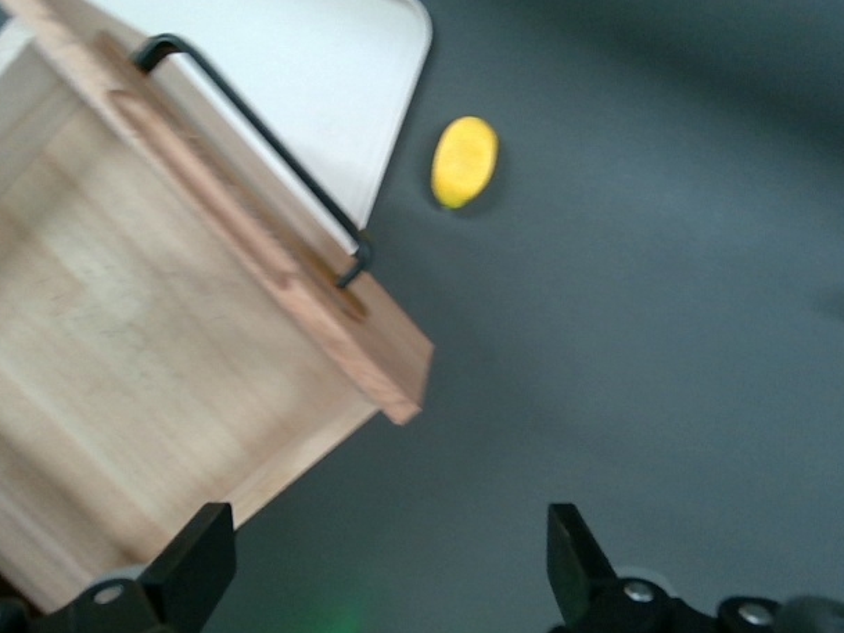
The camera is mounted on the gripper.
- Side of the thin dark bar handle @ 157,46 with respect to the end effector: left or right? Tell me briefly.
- From what I can see, left.
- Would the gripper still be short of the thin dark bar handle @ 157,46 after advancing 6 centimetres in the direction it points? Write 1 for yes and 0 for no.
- 1
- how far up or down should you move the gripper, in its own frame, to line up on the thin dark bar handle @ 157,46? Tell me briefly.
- Nudge it 18.5 centimetres up.
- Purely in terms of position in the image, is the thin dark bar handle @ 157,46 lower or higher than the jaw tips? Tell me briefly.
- The thin dark bar handle @ 157,46 is higher in the image.
